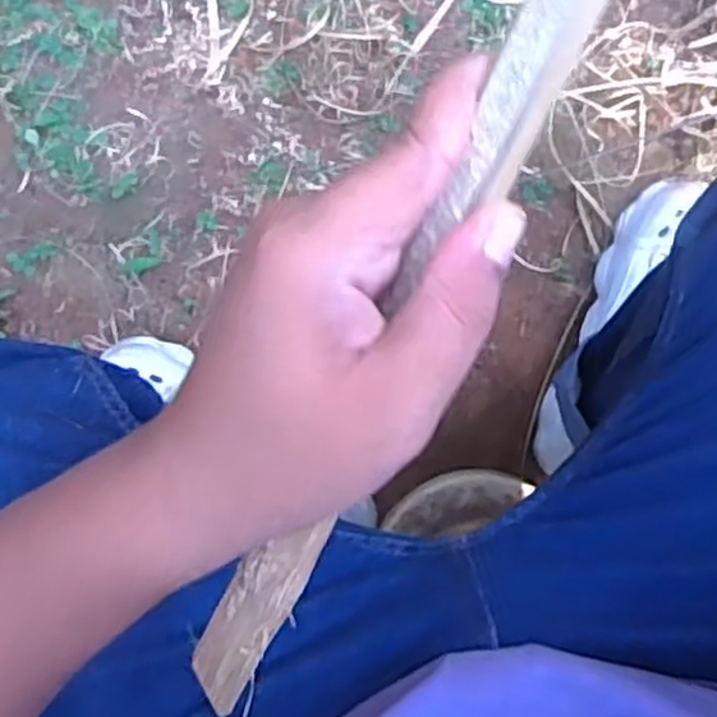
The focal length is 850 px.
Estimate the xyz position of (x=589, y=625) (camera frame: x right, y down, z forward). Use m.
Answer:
(0.102, 0.115, 0.390)

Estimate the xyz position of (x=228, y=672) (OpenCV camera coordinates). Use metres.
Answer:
(-0.044, 0.105, 0.305)

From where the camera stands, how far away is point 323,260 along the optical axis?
212 mm

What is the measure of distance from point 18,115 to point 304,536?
24.15 inches

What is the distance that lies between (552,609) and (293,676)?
0.12 metres

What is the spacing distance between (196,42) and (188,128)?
0.255ft

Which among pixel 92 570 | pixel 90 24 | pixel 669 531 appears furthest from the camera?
pixel 90 24

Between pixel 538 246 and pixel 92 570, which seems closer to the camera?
pixel 92 570

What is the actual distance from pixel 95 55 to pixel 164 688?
56.9 cm

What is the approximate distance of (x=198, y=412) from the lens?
0.795 ft

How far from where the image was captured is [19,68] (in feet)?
2.42

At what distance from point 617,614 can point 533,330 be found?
0.41 m

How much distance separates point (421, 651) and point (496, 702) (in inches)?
2.06

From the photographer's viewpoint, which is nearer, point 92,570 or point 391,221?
point 391,221

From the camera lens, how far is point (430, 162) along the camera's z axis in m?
0.22

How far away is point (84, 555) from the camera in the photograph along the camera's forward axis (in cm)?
25.4

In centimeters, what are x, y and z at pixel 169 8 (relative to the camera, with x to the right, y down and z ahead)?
(-17.2, -31.9, 73.8)

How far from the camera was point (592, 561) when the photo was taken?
402 millimetres

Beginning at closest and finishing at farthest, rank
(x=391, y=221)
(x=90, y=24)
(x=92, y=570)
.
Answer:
(x=391, y=221)
(x=92, y=570)
(x=90, y=24)

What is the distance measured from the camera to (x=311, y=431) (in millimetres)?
227

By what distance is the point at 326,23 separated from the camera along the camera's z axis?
71.3 cm

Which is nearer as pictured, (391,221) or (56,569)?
(391,221)

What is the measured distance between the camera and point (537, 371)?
0.78 m
